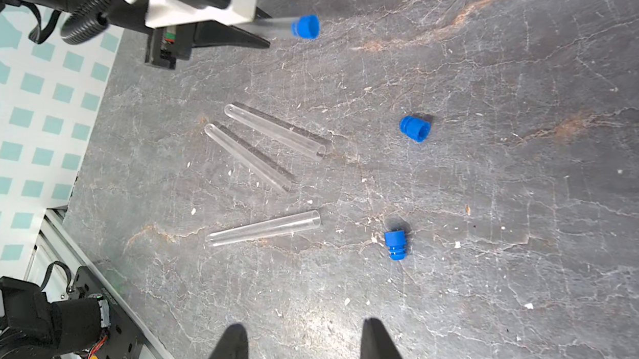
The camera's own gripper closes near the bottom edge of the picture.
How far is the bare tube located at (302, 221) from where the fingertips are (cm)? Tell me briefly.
Around 22.8 cm, I'd say.

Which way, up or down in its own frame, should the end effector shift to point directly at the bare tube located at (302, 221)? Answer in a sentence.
Shift down.

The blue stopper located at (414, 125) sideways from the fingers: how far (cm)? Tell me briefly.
Just about 8.9 cm to the right.

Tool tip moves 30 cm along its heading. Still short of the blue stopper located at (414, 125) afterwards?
nope

